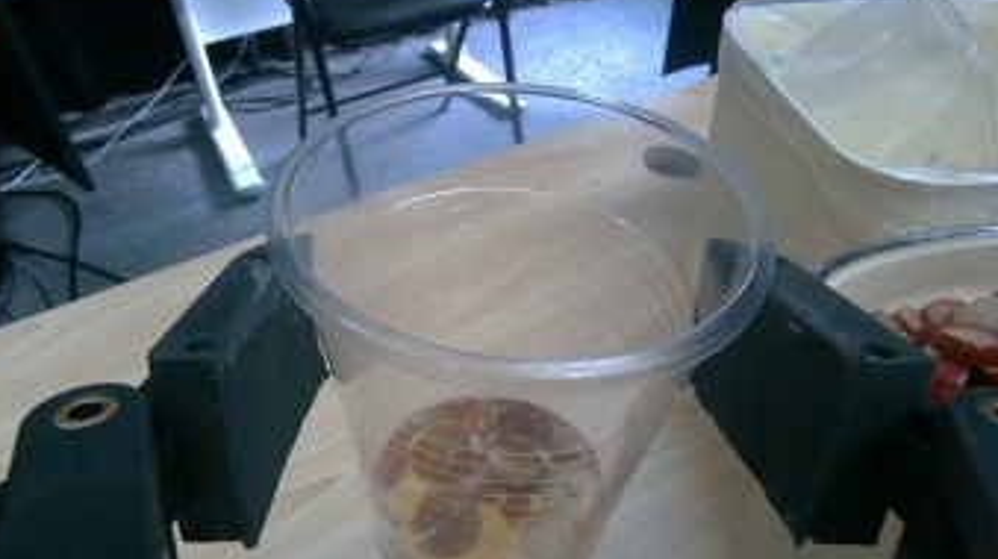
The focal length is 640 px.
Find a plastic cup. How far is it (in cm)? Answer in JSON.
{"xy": [501, 216], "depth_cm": 13.0}
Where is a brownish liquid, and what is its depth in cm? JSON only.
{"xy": [487, 483], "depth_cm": 8.4}
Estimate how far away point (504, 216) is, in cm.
13.0
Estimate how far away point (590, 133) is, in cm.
11.5
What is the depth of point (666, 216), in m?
0.108
